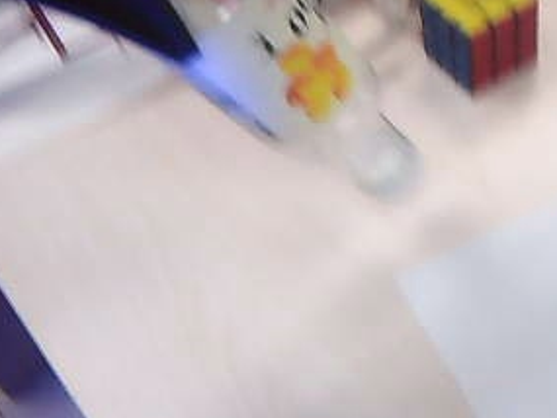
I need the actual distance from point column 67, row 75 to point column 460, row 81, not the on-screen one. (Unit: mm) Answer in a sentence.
The distance from point column 67, row 75 to point column 460, row 81 is 281 millimetres.

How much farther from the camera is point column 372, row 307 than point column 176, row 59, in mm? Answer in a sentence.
In this image, point column 372, row 307 is behind point column 176, row 59 by roughly 142 millimetres.

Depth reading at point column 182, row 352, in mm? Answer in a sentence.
Relative to the camera, point column 182, row 352 sits at a depth of 521 millimetres.

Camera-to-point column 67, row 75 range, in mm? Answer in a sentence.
The distance between the lens and point column 67, row 75 is 670 millimetres.

